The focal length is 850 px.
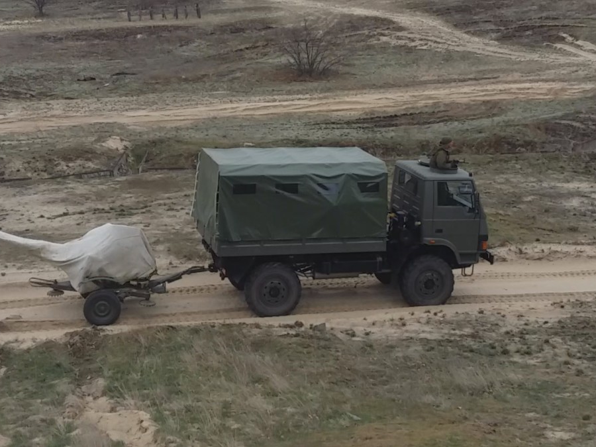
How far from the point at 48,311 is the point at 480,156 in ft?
53.5

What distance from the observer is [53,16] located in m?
58.9

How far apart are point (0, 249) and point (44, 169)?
7.53 m

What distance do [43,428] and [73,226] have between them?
30.9 feet

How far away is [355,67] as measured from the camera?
141ft

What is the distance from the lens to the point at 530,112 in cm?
3137

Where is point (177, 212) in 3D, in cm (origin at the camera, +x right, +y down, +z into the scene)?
(-292, -27, 2065)

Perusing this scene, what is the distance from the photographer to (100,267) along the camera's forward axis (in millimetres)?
13708

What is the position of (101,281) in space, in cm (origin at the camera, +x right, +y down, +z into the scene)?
(-320, 95, 1387)

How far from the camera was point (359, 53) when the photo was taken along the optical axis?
152 ft

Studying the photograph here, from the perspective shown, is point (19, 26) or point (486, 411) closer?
point (486, 411)

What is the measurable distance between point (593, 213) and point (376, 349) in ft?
34.3

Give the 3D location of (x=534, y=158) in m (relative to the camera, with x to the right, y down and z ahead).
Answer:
(7.44, -2.04, 26.54)

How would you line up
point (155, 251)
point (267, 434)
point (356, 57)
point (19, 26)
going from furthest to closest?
point (19, 26) → point (356, 57) → point (155, 251) → point (267, 434)

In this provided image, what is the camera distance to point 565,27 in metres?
48.8

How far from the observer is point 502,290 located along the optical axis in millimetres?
16275

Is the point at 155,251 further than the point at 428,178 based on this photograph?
Yes

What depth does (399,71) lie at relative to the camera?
4182 centimetres

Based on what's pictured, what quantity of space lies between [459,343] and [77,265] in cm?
625

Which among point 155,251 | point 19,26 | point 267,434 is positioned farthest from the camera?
point 19,26

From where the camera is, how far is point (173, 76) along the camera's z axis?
41.5 meters

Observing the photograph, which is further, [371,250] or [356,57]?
[356,57]

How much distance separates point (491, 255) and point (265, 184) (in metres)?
4.38
